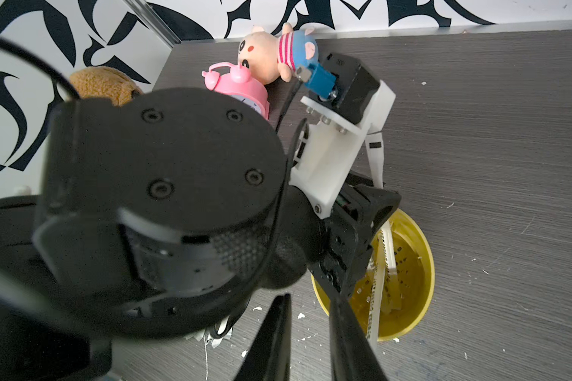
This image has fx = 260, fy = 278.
**Lateral offset direction of the pink alarm clock relative to the TCP: left or right?**
For alignment with the pink alarm clock, the direction of travel is left.

**Forward gap along the gripper's pointing direction between gripper tips and the pink alarm clock? In inches, please.**
The axial distance from the jaws to the pink alarm clock is 16.2 inches.

